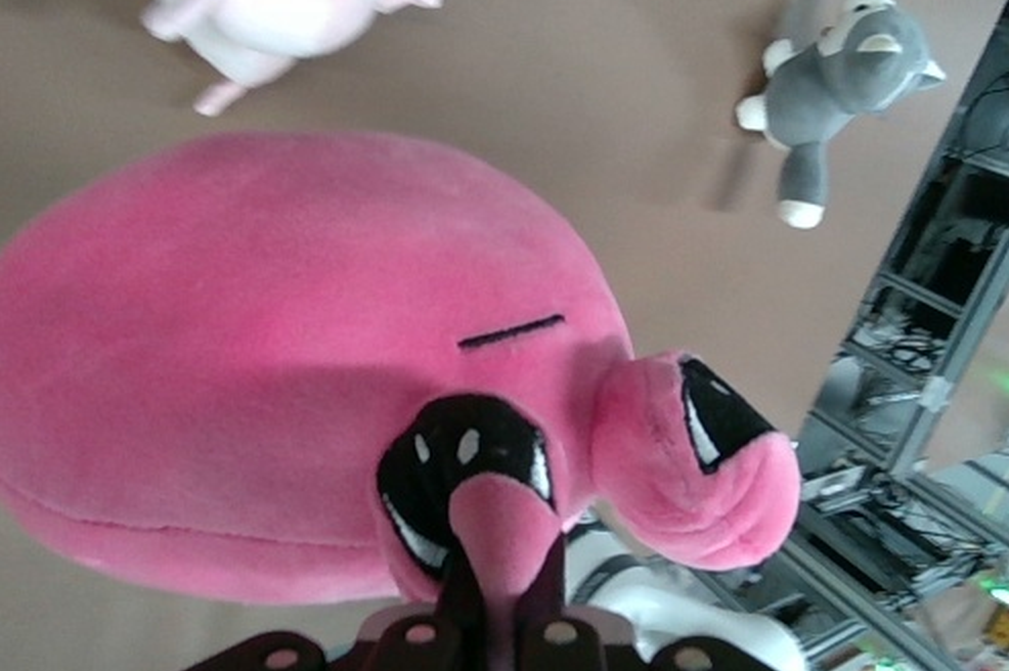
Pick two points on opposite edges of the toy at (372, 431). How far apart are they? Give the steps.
Physical size ≈ 12.5 cm
Endpoints: (311, 602), (471, 157)
Size in the image = √((471 - 311)² + (602 - 157)²) = 473 px
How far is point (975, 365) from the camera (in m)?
1.867
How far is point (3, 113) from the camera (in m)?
0.498
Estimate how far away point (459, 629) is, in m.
0.121
